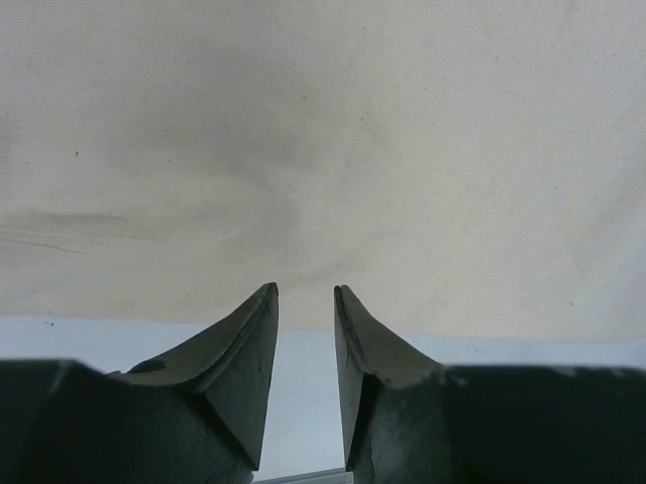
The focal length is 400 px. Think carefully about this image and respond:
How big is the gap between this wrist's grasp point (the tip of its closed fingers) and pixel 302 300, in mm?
102

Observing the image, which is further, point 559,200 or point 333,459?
point 333,459

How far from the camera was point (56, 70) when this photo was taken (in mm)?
140

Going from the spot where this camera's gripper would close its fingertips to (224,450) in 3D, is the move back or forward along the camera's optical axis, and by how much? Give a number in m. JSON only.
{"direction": "back", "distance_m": 0.079}

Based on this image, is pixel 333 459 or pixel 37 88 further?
pixel 333 459

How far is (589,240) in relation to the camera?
30.6 cm

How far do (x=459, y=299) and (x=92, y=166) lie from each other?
0.835 feet

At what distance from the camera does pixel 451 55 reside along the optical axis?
0.594 ft

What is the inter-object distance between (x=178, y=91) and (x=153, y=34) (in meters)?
0.02

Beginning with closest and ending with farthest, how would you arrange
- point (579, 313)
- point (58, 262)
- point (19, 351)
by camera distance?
1. point (58, 262)
2. point (19, 351)
3. point (579, 313)

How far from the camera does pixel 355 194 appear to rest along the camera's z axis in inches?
8.36

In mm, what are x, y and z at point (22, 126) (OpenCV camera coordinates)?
(-112, -45, 147)

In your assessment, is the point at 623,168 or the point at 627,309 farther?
the point at 627,309

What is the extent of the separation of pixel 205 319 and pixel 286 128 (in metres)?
0.12

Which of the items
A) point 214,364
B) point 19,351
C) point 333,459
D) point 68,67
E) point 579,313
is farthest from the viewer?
point 333,459

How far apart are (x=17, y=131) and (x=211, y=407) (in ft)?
0.48

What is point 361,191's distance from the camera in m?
0.21

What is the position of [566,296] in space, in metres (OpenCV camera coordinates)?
(0.218, 0.045, 0.349)

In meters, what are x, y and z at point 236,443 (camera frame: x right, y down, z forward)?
(-0.017, 0.039, 0.078)

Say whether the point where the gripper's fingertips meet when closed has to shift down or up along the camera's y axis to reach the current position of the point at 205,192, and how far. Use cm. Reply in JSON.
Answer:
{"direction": "up", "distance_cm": 4.3}

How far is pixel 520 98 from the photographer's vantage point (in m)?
0.21

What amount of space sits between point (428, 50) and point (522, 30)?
0.05 metres

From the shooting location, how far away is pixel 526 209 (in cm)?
26.1

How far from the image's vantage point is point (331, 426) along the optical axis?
364mm

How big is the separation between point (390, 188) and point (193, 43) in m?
0.12

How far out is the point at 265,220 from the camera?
0.20 metres

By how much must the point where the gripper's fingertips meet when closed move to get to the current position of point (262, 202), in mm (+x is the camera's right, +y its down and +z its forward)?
(-24, -39, 48)
